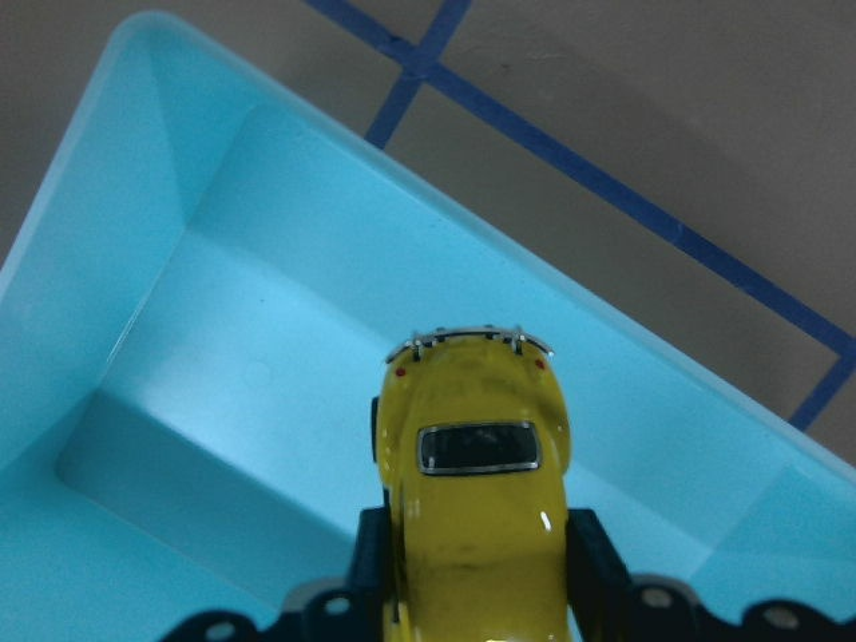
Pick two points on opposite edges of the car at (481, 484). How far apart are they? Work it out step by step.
Physical size: about 4.1 cm
Opposite edges: (383, 484), (563, 484)
Size in pixels = 563 - 383 = 180 px
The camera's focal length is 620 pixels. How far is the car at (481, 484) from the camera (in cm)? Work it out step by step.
Distance = focal length * physical size / size in pixels = 620 * 4.1 / 180 = 14.1 cm
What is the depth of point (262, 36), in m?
0.267
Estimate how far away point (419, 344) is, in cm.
15.3
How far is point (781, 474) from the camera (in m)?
0.298
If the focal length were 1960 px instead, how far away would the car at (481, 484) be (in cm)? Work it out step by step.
Distance = focal length * physical size / size in pixels = 1960 * 4.1 / 180 = 44.6 cm
